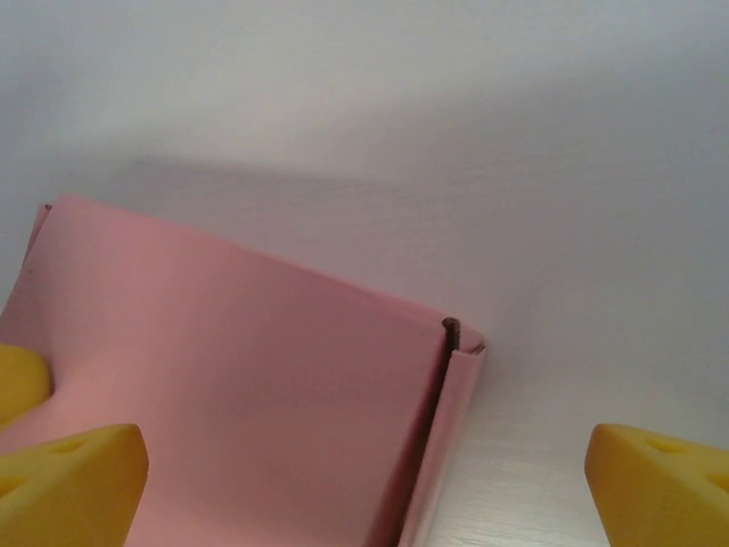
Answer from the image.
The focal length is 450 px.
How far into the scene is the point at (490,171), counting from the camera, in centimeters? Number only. 13.2
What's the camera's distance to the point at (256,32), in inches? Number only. 6.9
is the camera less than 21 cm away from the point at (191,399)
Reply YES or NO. YES
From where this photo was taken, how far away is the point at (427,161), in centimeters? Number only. 14.0
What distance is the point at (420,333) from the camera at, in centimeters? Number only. 11.1
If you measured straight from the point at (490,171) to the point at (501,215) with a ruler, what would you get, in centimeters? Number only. 1.4
